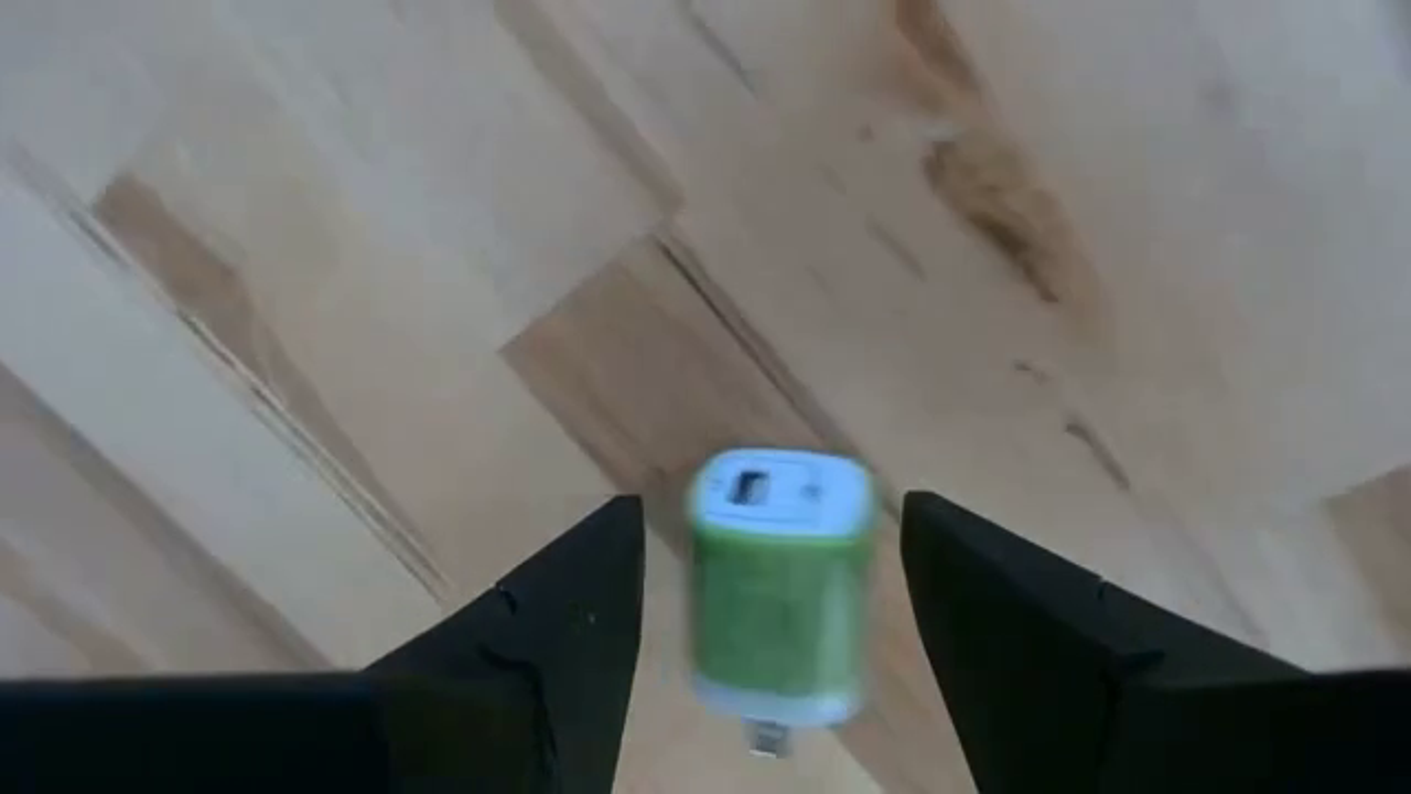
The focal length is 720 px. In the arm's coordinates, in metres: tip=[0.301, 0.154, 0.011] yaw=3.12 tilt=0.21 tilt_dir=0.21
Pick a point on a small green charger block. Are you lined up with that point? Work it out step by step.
Small green charger block: pixel (781, 503)
Going straight down, the gripper lands at: (787, 515)
Error right in the image ~ 0.000 m
Error up in the image ~ 0.005 m
Image right, in the arm's axes = (cos(yaw), sin(yaw)) = (cos(3.12), sin(3.12)) = (-1.000, 0.022)
Image up, in the arm's axes = (-sin(yaw), cos(yaw)) = (-0.022, -1.000)
Move = error right * image right + error up * image up = 0.000 * (-1.000, 0.022) + 0.005 * (-0.022, -1.000) = (0.000, -0.005) m
New position = tip + move = (0.301, 0.154) + (0.000, -0.005) = (0.301, 0.149) m
Distance to move = sqrt(0.000**2 + (-0.005)**2) = 0.005 m
Lined up (within 0.02 m)? 0.005 < 0.02, so yes
